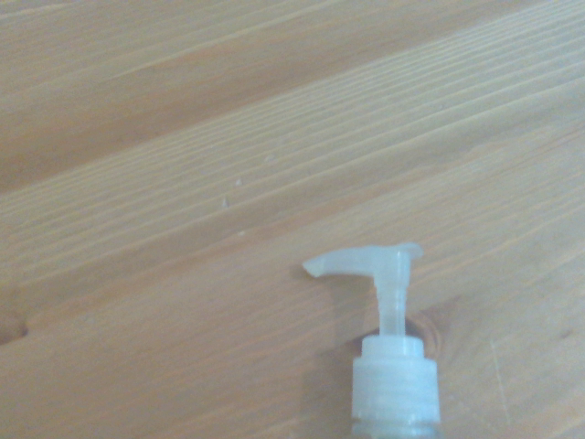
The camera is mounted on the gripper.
The camera's distance to the thin bent pump spout near (x=375, y=265) comes out to 211mm.
Relative to the camera, the point at (x=49, y=78) sits at a depth of 246mm.
In this photo, of the point at (x=198, y=281) and the point at (x=111, y=71), the one closer to the camera is the point at (x=198, y=281).
The z-distance from the camera to the point at (x=21, y=60) is 250mm.
The depth at the point at (x=365, y=170) is 228mm.
The distance between the lens and the point at (x=164, y=166) is 229mm.
distance from the thin bent pump spout near (x=375, y=265) to the point at (x=164, y=166) is roughly 95mm
The estimated depth of the point at (x=349, y=132) from the camera is 235mm.
